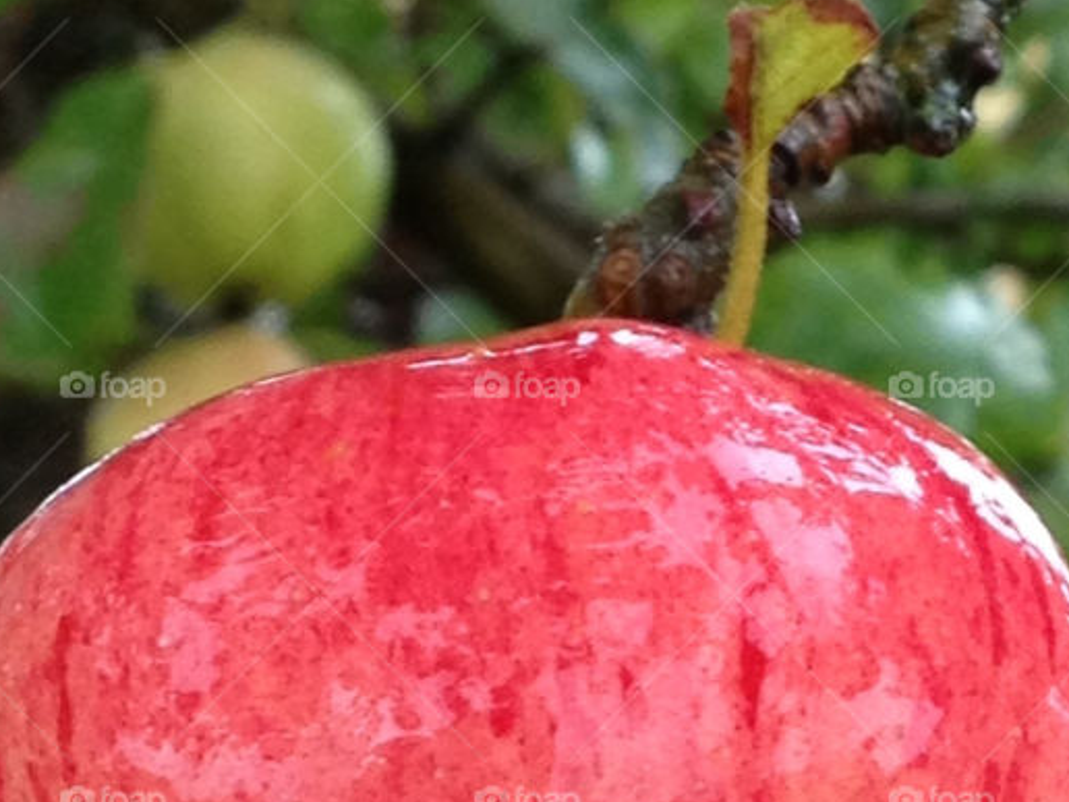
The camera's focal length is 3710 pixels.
Question: What does the green unripe apple seen at x=257, y=168 measure across (m)? Roughly is fine. Return JSON.
Answer: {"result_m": 0.05}

